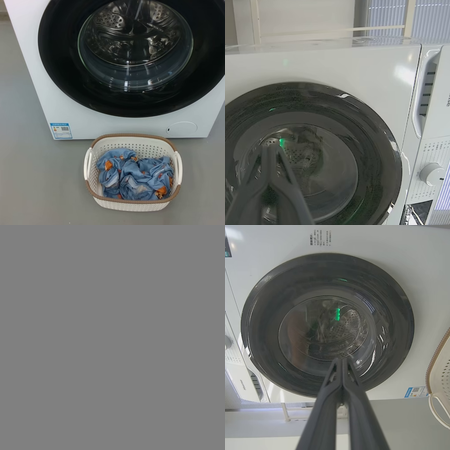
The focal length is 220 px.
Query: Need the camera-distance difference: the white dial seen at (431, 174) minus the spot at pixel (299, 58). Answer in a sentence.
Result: The gap is 5.8 inches.
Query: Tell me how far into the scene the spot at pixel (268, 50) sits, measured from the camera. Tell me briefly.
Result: Roughly 15.7 inches.
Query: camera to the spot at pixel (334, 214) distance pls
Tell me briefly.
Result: Roughly 21.3 inches.
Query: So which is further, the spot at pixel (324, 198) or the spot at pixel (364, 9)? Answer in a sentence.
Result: The spot at pixel (364, 9) is deeper.
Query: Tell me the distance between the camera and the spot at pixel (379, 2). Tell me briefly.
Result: 40.2 inches from the camera.
